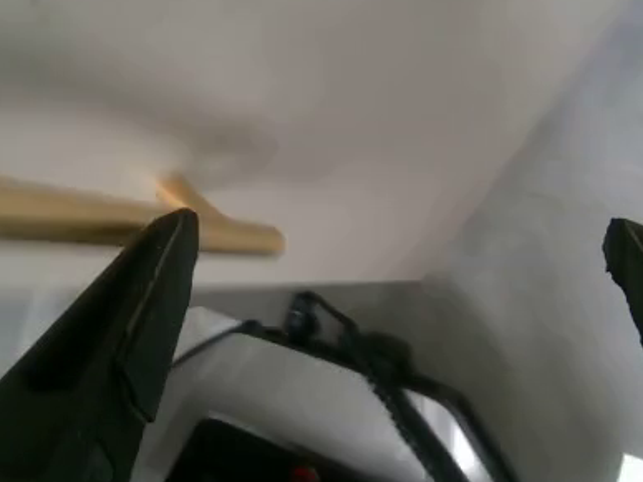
1. As seen in the photo, which lies farther from the camera: the spot at pixel (338, 431) or the spot at pixel (502, 378)?
spot at pixel (502, 378)
2. Which object lies further away from the lens, the spot at pixel (418, 414) or the spot at pixel (517, 199)?
spot at pixel (517, 199)
3. Are the camera and the spot at pixel (605, 67) separated by more than 40 cm? Answer yes or no.
yes
4. What distance separates the spot at pixel (597, 159) from the camera (centimetres)? Just the number.
63.1
5. How long would a straight line from the spot at pixel (502, 378) to the spot at pixel (338, 431) be (centimetres)? Just the number.
26.7
6. what is distance of the spot at pixel (194, 365) to the camera
(Unit: centimetres) Just the number.
57.0
7. What is the direct line distance between the spot at pixel (517, 199) and the spot at pixel (418, 414) (centimetres)? Just the number.
32.7
